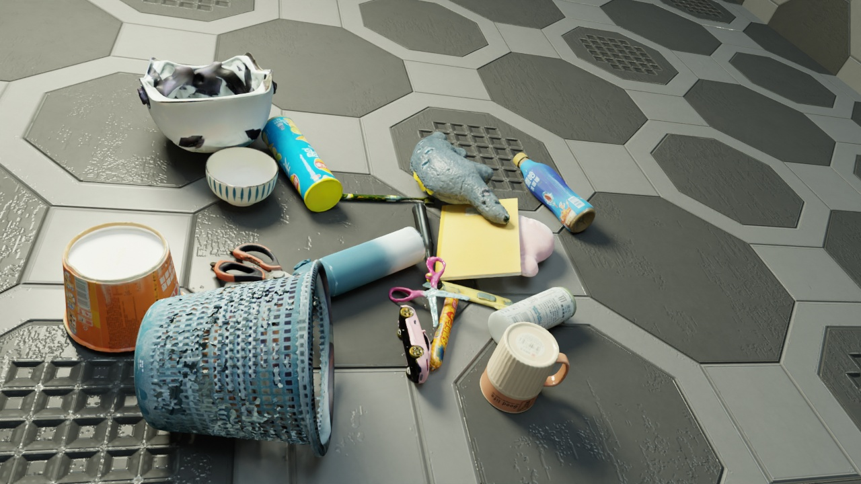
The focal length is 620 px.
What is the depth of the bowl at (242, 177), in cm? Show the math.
Opposite edges: (205, 175), (278, 175)
Real size across the view ≈ 12.3 cm
Size in pixels = 278 − 205 = 73 px
Distance from the camera = focal length × real size ÷ size in pixels = 620 × 12.3 ÷ 73 = 104.5 cm
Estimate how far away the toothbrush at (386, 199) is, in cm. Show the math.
Opposite edges: (341, 197), (432, 200)
Real size across the view ≈ 17.0 cm
Size in pixels = √((432 − 341)² + (200 − 197)²) = 91 px
Distance from the camera = focal length × real size ÷ size in pixels = 620 × 17.0 ÷ 91 = 115.8 cm
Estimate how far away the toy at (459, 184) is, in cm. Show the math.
Opposite edges: (413, 148), (510, 217)
Real size across the view ≈ 22.8 cm
Size in pixels = √((510 − 413)² + (217 − 148)²) = 119 px
Distance from the camera = focal length × real size ÷ size in pixels = 620 × 22.8 ÷ 119 = 118.8 cm
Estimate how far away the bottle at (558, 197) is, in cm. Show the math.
Opposite edges: (516, 154), (588, 226)
Real size across the view ≈ 20.8 cm
Size in pixels = √((588 − 516)² + (226 − 154)²) = 102 px
Distance from the camera = focal length × real size ÷ size in pixels = 620 × 20.8 ÷ 102 = 126.4 cm
